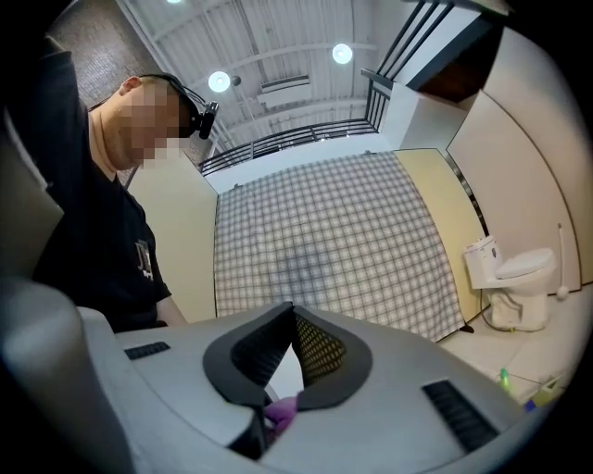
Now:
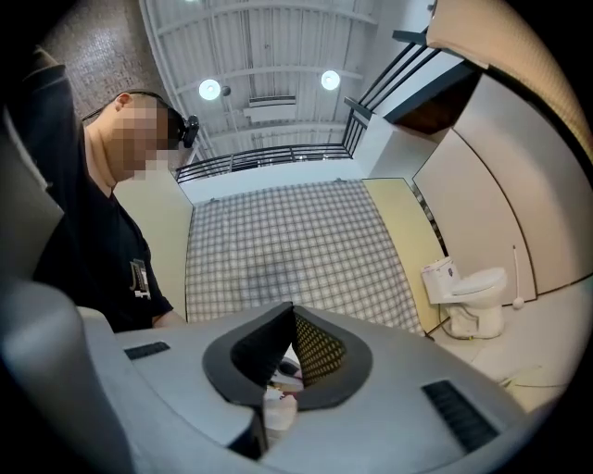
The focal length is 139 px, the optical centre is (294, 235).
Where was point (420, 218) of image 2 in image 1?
[458, 193]
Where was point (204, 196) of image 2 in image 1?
[228, 185]
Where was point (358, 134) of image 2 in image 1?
[381, 106]
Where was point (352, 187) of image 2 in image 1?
[383, 159]
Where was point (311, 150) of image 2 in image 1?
[333, 128]
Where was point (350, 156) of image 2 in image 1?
[376, 131]
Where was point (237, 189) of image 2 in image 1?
[260, 173]
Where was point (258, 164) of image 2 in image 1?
[280, 148]
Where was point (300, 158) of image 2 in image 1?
[322, 137]
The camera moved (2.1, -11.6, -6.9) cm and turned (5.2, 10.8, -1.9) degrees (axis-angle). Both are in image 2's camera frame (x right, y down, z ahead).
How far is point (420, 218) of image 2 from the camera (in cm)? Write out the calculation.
Match in image 1: (458, 193)
Lens distortion: too large to triangulate
Depth by eye ≈ 131.4 cm
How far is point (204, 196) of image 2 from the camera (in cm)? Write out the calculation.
Match in image 1: (228, 185)
Lens distortion: too large to triangulate
Depth by eye ≈ 230.8 cm
